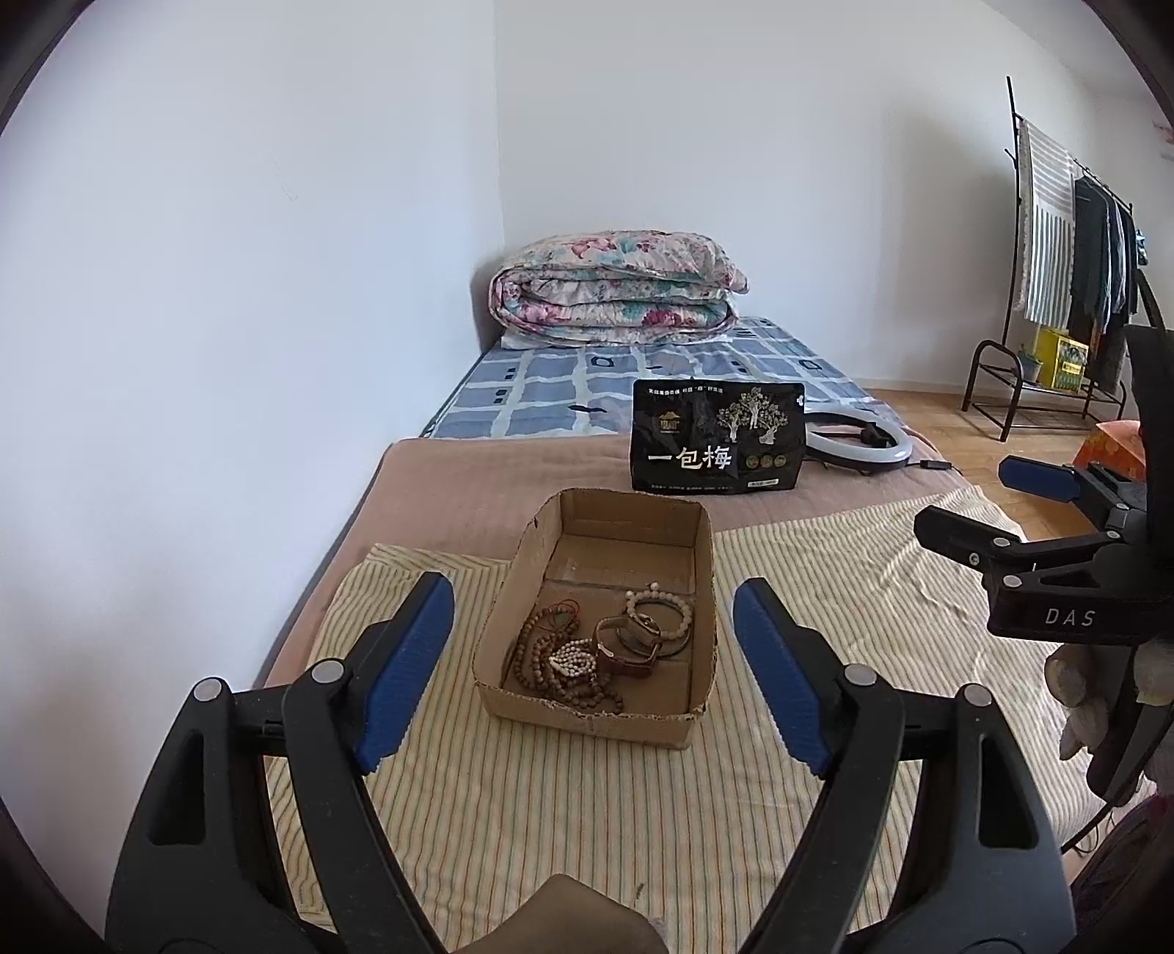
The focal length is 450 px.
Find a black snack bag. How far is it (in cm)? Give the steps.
Location: (698, 435)
Endpoints: (716, 493), (719, 381)
Span in pixels = sqrt((719 - 716)**2 + (493 - 381)**2) = 112 px
True span ~ 14.6 cm
Distance from the camera = focal length * true span / span in pixels = 450 * 14.6 / 112 = 58.7 cm
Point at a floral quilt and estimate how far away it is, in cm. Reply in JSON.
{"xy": [605, 286], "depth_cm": 120.3}
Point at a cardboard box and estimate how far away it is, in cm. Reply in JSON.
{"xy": [588, 548], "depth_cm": 49.4}
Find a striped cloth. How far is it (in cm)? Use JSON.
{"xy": [486, 806], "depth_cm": 25.1}
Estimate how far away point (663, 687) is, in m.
0.339
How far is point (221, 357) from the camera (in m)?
0.310
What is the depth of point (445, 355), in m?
0.985
